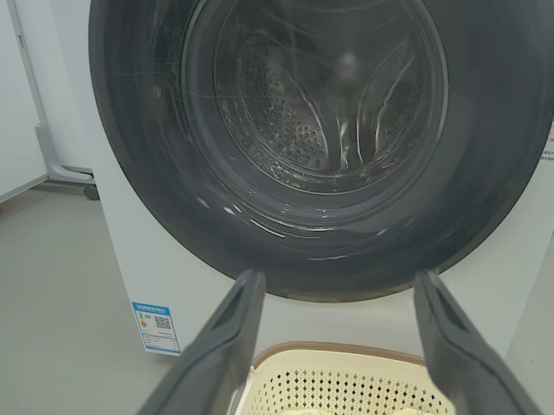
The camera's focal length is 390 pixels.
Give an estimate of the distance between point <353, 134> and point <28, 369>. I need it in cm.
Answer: 68.5 cm
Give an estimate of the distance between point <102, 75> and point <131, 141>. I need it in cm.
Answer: 7.4 cm
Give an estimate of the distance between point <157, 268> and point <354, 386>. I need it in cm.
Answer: 33.9 cm
